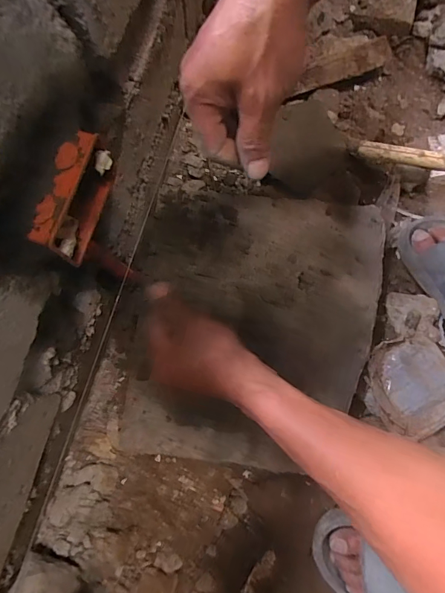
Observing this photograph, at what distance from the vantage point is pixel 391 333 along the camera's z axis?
0.60 m

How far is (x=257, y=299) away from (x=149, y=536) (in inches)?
14.14

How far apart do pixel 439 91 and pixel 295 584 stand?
32.03 inches

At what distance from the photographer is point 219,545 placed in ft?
1.76

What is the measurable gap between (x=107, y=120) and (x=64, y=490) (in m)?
0.47

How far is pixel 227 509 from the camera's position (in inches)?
21.77

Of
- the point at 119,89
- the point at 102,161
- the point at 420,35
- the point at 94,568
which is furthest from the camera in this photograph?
the point at 420,35

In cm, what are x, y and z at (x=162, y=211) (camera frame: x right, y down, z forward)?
(-9.2, -13.3, 60.5)

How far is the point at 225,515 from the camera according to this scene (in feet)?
1.81

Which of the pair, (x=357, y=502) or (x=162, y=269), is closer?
(x=357, y=502)

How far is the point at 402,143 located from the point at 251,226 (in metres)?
0.33

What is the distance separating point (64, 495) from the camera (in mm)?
523

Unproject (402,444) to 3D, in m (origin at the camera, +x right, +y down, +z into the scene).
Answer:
(0.134, 0.110, 0.289)

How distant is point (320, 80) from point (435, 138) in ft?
0.74

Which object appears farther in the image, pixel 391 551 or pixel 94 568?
pixel 94 568

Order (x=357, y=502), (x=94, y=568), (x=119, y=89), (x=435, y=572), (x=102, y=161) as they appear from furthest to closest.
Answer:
(x=94, y=568) > (x=119, y=89) > (x=102, y=161) > (x=357, y=502) > (x=435, y=572)

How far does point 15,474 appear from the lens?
390mm

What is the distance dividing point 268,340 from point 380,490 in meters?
0.30

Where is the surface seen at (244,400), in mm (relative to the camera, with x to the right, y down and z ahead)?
(19, 92, 342)

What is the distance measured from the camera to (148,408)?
553 millimetres

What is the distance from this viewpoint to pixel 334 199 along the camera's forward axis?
2.095ft

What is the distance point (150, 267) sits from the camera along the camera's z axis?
579 mm

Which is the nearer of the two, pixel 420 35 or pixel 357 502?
pixel 357 502
